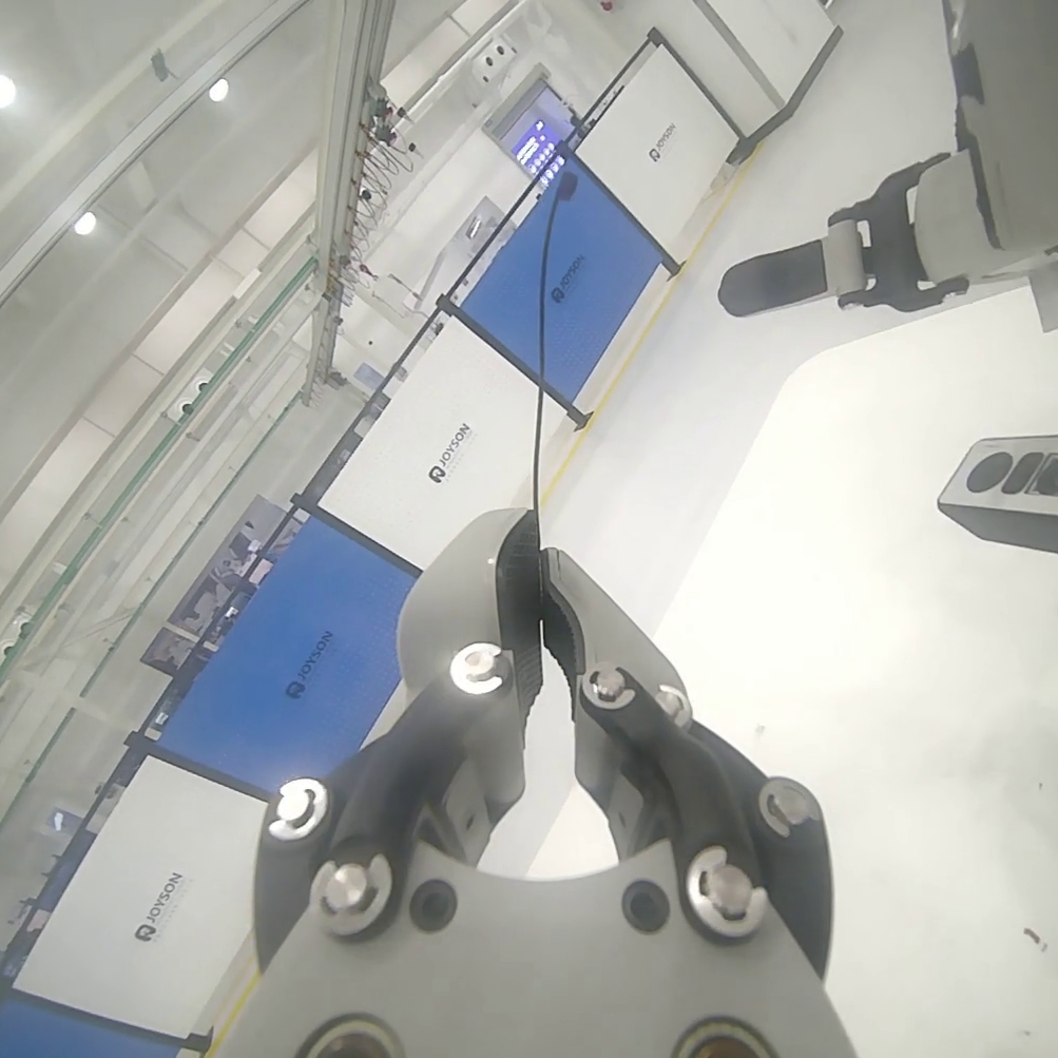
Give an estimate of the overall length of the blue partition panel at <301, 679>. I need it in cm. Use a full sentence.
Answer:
The span of the blue partition panel at <301, 679> along its longest direction is 141.4 cm.
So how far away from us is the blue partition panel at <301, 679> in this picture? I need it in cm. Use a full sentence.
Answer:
From the viewpoint of this photo, the blue partition panel at <301, 679> is 277.3 cm away.
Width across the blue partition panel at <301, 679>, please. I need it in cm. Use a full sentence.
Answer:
The true width of the blue partition panel at <301, 679> is 94.5 cm.
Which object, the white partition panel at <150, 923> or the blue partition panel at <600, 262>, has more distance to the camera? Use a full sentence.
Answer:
Between the white partition panel at <150, 923> and the blue partition panel at <600, 262>, the one lying at greater depth is the blue partition panel.
